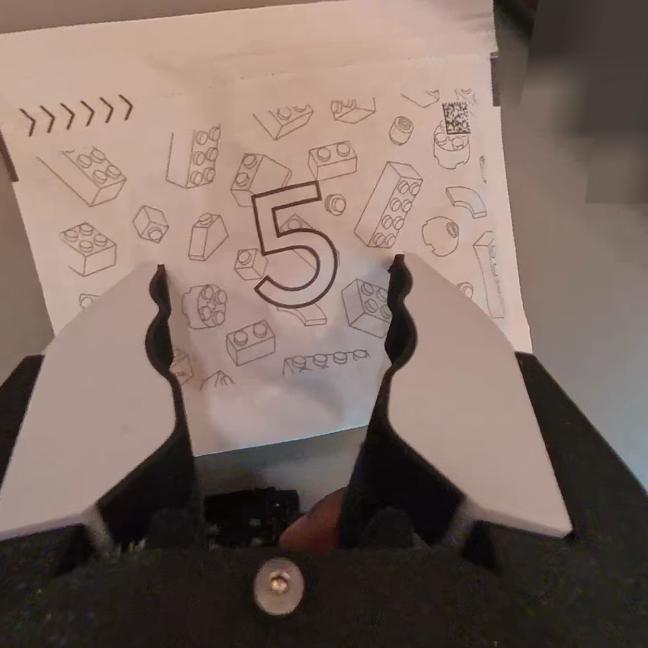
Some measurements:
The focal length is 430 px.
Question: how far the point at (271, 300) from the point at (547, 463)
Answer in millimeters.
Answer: about 99 millimeters

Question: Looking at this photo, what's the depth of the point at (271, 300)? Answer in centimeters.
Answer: about 15.0 centimeters

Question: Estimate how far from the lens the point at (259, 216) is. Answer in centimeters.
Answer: about 14.4 centimeters

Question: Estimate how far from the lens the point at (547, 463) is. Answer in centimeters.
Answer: about 7.3 centimeters

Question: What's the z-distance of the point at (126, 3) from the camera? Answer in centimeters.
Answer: about 12.3 centimeters

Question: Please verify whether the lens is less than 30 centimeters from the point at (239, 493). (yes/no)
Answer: yes

